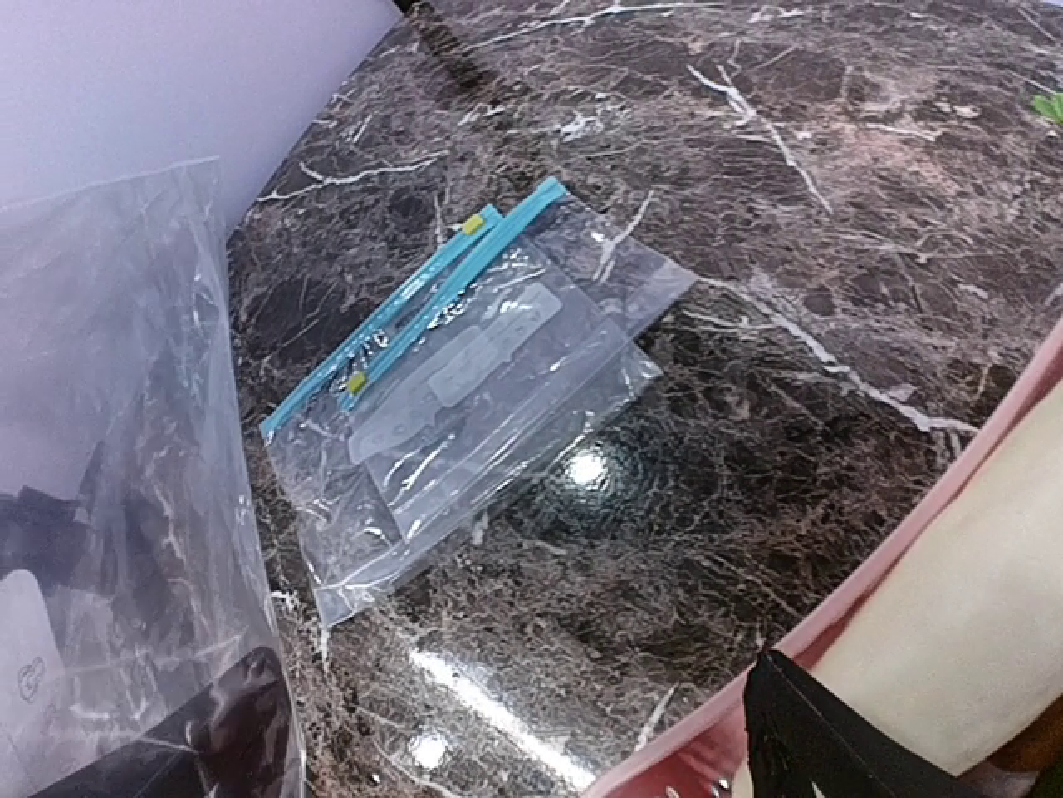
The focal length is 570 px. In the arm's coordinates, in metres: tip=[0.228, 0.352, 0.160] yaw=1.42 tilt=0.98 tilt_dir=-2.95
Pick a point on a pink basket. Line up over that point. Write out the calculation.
Pink basket: pixel (691, 772)
Where the gripper would land: (679, 664)
Error right in the picture ≈ 0.007 m
Error up in the picture ≈ -0.044 m
Picture right, in the arm's axes = (cos(yaw), sin(yaw)) = (cos(1.42), sin(1.42)) = (0.150, 0.989)
Picture up, in the arm's axes = (-sin(yaw), cos(yaw)) = (-0.989, 0.150)
Move = error right × picture right + error up × picture up = 0.007 × (0.150, 0.989) + (-0.044) × (-0.989, 0.150) = (0.045, 0.000) m
Target = tip + move = (0.228, 0.352) + (0.045, 0.000) = (0.273, 0.352) m
Length of the move = √(0.045² + 0.000²) = 0.045 m
Lined up before the move (within 0.02 m)? 0.045 ≥ 0.02, so no
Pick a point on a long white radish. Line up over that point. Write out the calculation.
Long white radish: pixel (947, 660)
Where the gripper would land: (679, 664)
Error right in the picture ≈ 0.086 m
Error up in the picture ≈ -0.006 m
Picture right, in the arm's axes = (cos(yaw), sin(yaw)) = (cos(1.42), sin(1.42)) = (0.150, 0.989)
Picture up, in the arm's axes = (-sin(yaw), cos(yaw)) = (-0.989, 0.150)
Move = error right × picture right + error up × picture up = 0.086 × (0.150, 0.989) + (-0.006) × (-0.989, 0.150) = (0.019, 0.084) m
Target = tip + move = (0.228, 0.352) + (0.019, 0.084) = (0.247, 0.436) m
Length of the move = √(0.019² + 0.084²) = 0.086 m
Lined up before the move (within 0.02 m)? 0.086 ≥ 0.02, so no
